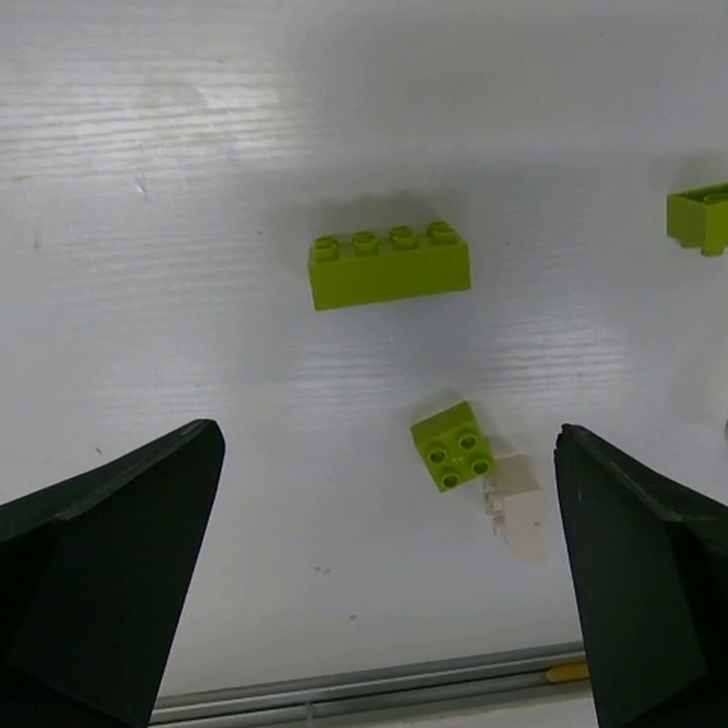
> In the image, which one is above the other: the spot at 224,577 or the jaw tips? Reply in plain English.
The jaw tips appear above the spot at 224,577 in the image.
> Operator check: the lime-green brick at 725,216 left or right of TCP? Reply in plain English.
Right.
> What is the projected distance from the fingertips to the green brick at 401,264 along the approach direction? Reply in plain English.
Still 98 mm.
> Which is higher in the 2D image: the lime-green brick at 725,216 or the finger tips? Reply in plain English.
The lime-green brick at 725,216 is higher in the 2D image.
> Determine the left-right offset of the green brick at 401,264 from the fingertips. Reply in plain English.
About 4 mm to the right.
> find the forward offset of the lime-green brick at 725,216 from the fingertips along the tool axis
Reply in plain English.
Roughly 123 mm ahead of the tips.
